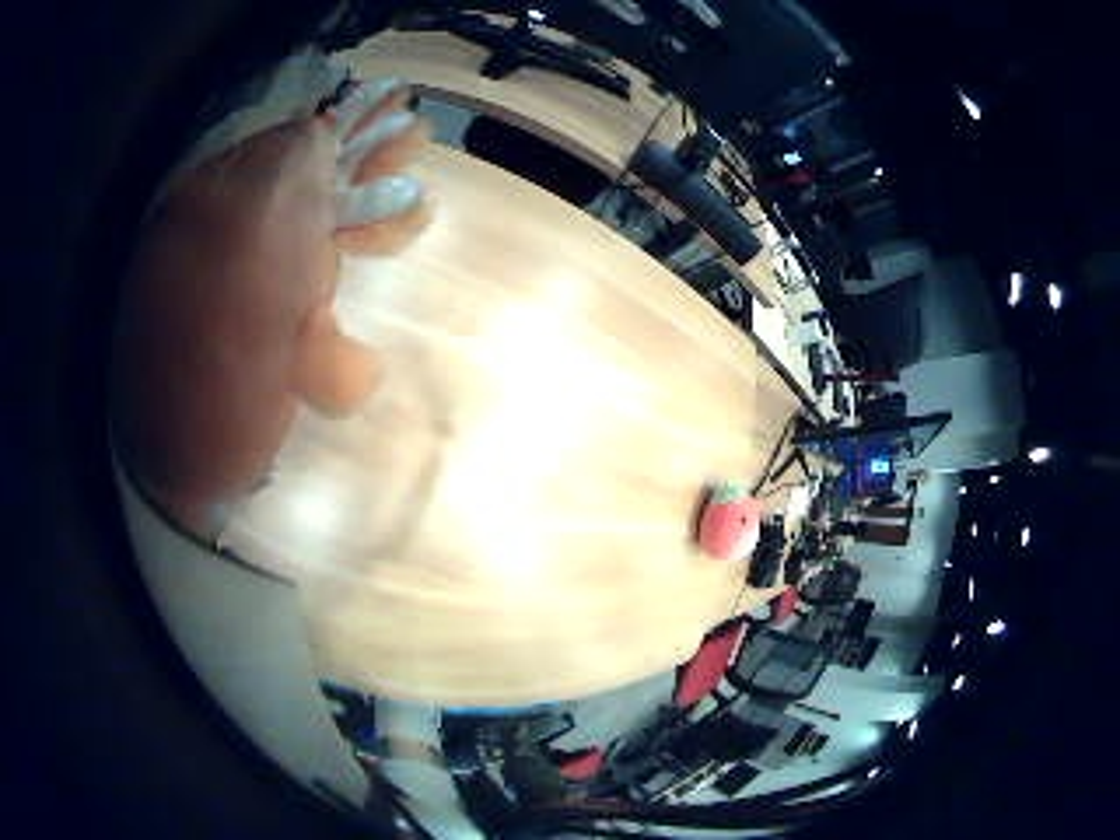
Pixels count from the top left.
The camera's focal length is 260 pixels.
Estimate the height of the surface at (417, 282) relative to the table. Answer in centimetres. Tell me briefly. The surface at (417, 282) is 0.0 centimetres above the table.
